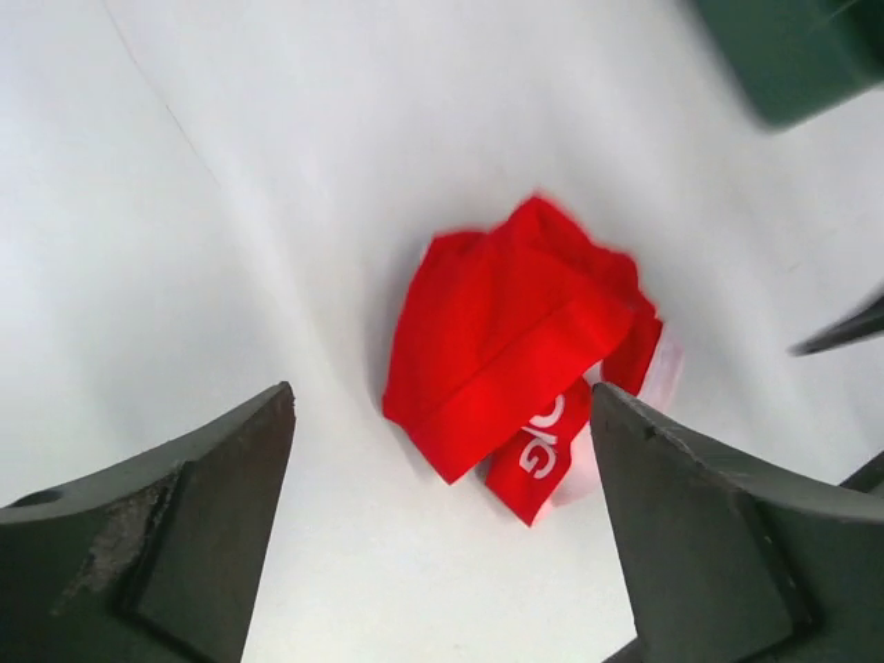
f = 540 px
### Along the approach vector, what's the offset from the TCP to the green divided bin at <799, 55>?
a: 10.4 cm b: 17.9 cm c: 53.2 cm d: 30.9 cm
d

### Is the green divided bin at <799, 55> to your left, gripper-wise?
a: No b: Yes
a

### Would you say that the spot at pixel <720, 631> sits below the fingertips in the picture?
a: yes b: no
a

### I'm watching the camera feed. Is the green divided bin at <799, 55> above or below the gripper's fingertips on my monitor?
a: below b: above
b

